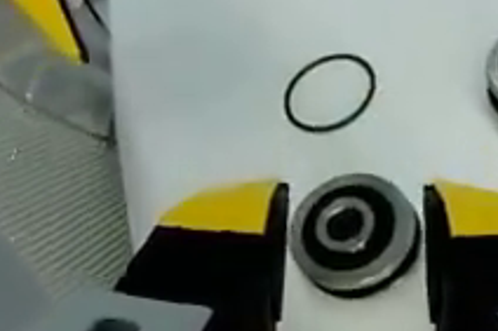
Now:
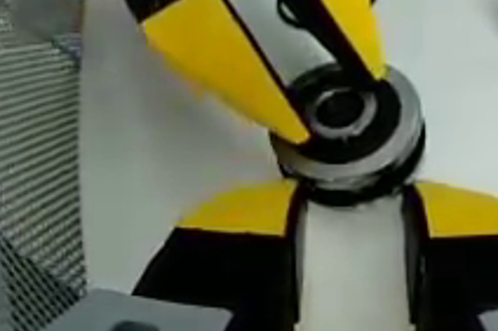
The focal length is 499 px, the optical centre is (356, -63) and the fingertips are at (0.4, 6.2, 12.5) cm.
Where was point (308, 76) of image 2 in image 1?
[318, 192]
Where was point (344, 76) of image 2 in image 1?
[347, 190]
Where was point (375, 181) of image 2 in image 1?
[380, 282]
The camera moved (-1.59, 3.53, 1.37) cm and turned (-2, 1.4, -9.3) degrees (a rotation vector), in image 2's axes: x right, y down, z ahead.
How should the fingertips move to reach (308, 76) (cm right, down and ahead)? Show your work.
In image 1: (318, 192)
Lens distortion: too large to triangulate
Depth by eye ~ 13.7 cm
Right of the camera = (x - centre x) * depth / focal length = (308 - 356) * 13.7 / 499 = -1.3 cm
Down from the camera = (y - centre y) * depth / focal length = (76 - (-63)) * 13.7 / 499 = 3.8 cm
Offset = (right, down, depth) - fingertips = (-1.3, 3.8, 13.7) - (0.4, 6.2, 12.5) = (-1.7, -2.4, 1.2) cm
If I closed now, would that point be between the fingertips? no
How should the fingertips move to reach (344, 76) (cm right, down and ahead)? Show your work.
In image 1: (347, 190)
Lens distortion: too large to triangulate
Depth by eye ~ 13.4 cm
Right of the camera = (x - centre x) * depth / focal length = (344 - 356) * 13.4 / 499 = -0.3 cm
Down from the camera = (y - centre y) * depth / focal length = (76 - (-63)) * 13.4 / 499 = 3.7 cm
Offset = (right, down, depth) - fingertips = (-0.3, 3.7, 13.4) - (0.4, 6.2, 12.5) = (-0.7, -2.5, 0.9) cm
If I closed now, would that point be between the fingertips? no
